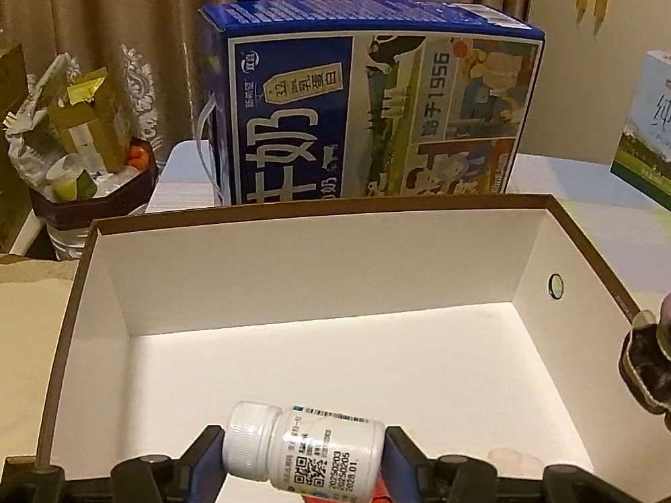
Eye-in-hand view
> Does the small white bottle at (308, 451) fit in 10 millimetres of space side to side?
No.
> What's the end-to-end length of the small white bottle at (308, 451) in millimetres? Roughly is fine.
The estimate for the length of the small white bottle at (308, 451) is 45 millimetres.
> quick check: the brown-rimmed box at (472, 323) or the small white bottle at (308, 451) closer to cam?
Checking the brown-rimmed box at (472, 323) against the small white bottle at (308, 451), the one with less depth is the small white bottle.
